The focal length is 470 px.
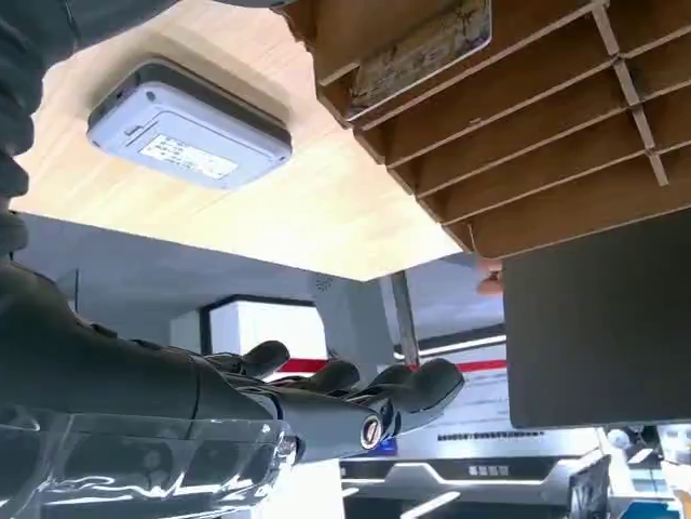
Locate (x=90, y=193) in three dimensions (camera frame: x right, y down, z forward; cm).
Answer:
(-22.2, -5.8, 40.2)

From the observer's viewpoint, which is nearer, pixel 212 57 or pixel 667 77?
pixel 667 77

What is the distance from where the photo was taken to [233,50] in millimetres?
276

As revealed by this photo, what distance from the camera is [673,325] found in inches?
10.66

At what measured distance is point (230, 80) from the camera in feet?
0.98

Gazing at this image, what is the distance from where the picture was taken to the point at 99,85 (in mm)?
284

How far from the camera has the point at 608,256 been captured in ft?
1.02

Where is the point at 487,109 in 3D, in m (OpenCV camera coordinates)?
(0.058, -0.061, 0.190)

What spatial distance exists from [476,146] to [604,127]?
0.05 m

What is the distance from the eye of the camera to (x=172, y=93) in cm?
26.7

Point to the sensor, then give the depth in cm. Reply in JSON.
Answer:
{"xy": [189, 134], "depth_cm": 29.8}

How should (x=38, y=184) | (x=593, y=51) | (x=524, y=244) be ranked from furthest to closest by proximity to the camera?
(x=38, y=184), (x=524, y=244), (x=593, y=51)

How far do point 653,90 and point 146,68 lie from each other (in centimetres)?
24.9

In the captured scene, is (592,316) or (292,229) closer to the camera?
(592,316)

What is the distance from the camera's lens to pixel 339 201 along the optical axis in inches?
19.65

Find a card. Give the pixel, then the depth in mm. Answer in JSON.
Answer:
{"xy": [420, 49], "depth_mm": 155}

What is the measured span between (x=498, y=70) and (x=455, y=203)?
0.07 metres

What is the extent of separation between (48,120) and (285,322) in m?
3.91

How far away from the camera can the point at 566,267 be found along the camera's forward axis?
32.3cm
